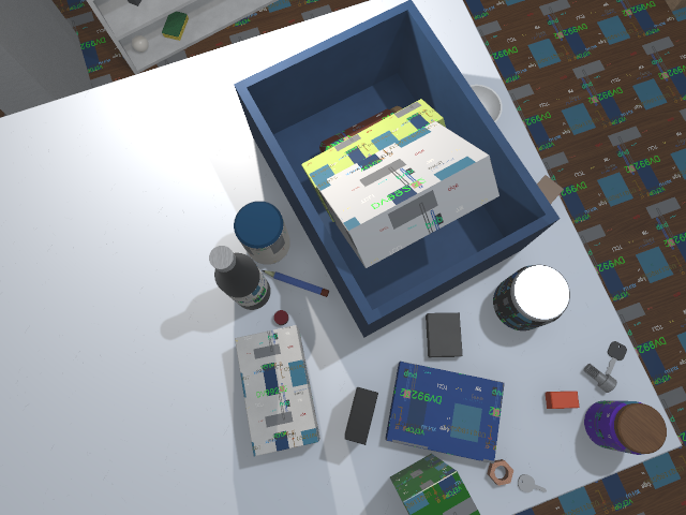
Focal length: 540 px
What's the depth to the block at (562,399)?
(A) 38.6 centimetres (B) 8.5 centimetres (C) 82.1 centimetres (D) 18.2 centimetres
(C) 82.1 centimetres
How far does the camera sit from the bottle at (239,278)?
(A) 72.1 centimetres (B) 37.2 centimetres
(A) 72.1 centimetres
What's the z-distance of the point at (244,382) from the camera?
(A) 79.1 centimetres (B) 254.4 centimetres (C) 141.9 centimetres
(A) 79.1 centimetres
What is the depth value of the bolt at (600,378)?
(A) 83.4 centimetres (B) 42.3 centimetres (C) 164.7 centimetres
(A) 83.4 centimetres
